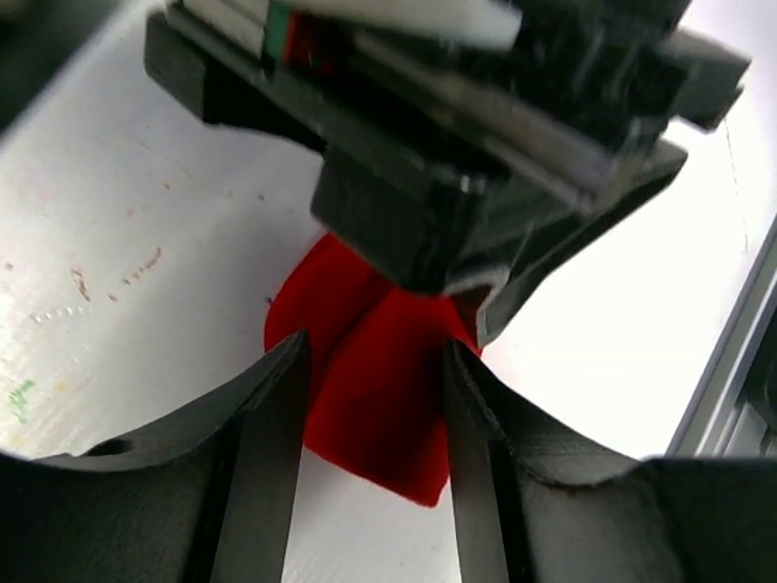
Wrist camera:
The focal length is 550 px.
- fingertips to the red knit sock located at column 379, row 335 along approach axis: 0.5 cm
